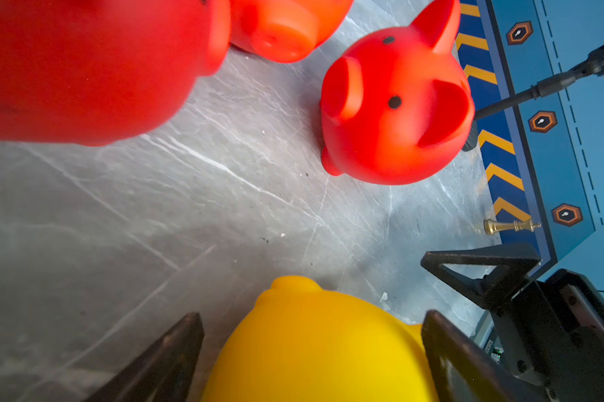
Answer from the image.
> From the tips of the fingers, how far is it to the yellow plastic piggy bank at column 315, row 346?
0.7 in.
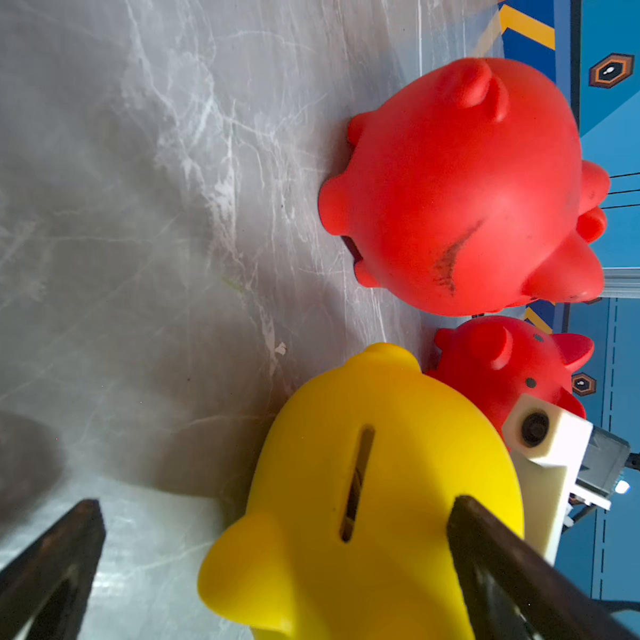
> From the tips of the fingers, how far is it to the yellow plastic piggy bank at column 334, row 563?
1.0 in.
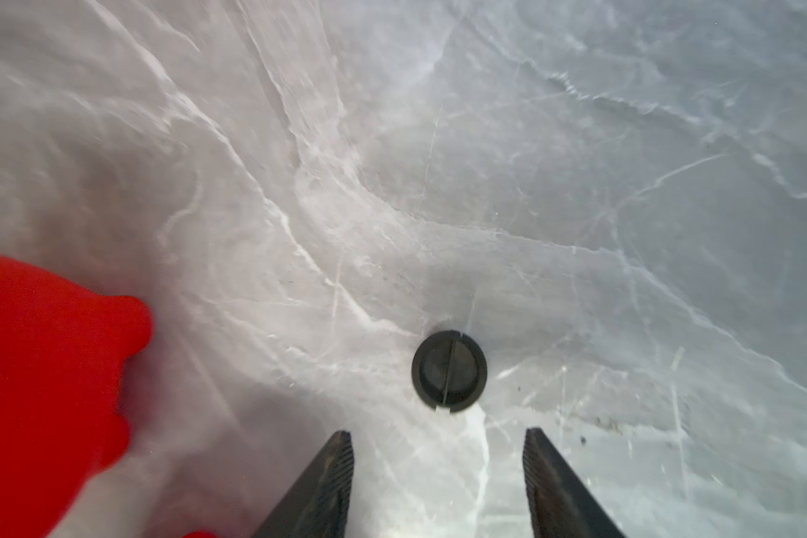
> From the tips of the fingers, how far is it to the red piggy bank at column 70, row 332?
5.6 in.
